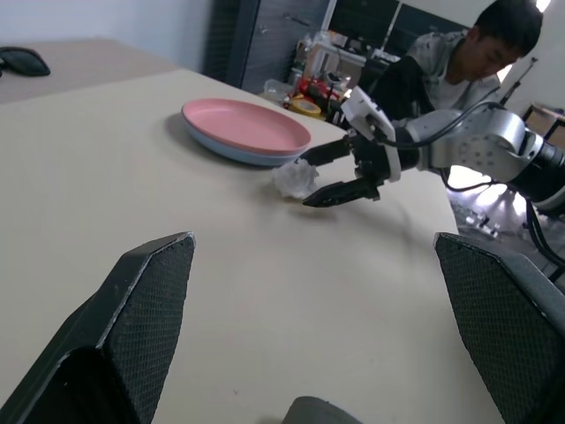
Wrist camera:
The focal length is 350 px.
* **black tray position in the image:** black tray not found
* **pixel of the person:** (x=460, y=62)
